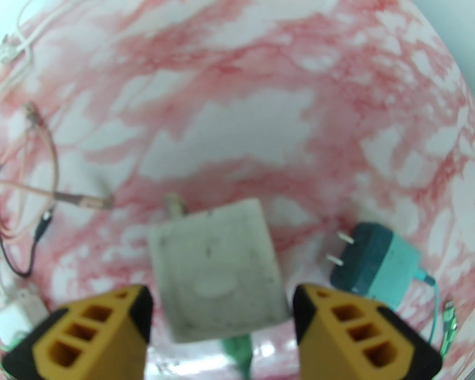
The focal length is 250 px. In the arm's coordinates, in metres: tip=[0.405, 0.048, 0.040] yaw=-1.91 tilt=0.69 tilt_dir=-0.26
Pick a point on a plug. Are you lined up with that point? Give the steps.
Plug: at (380, 264)
Where the gripper would land if lowered straight down: (228, 303)
Offset right in the image: about 0.076 m
Offset up in the image: about 0.008 m
Image right, in the arm's axes = (cos(yaw), sin(yaw)) = (cos(-1.91), sin(-1.91)) = (-0.333, -0.943)
Image up, in the arm's axes = (-sin(yaw), cos(yaw)) = (0.943, -0.333)
Move = offset right * image right + offset up * image up = 0.076 * (-0.333, -0.943) + 0.008 * (0.943, -0.333) = (-0.018, -0.074) m
Target = tip + move = (0.405, 0.048) + (-0.018, -0.074) = (0.387, -0.026) m
Distance to move = sqrt((-0.018)^2 + (-0.074)^2) = 0.076 m
Lined up (within 0.02 m)? 0.076 >= 0.02, so no
